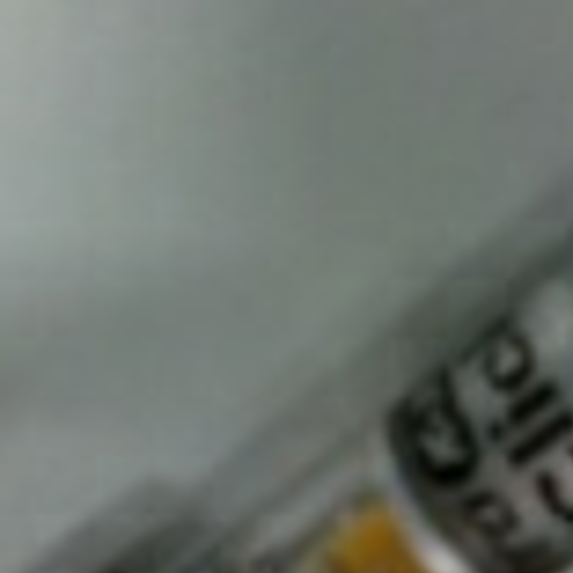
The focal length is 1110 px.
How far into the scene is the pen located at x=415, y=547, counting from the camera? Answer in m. 0.051
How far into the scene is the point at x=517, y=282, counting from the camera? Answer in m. 0.056
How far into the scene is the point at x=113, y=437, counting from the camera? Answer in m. 0.062
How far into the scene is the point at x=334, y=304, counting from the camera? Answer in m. 0.058
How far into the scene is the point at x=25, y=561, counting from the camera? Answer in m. 0.067
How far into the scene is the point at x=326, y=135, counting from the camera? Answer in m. 0.054
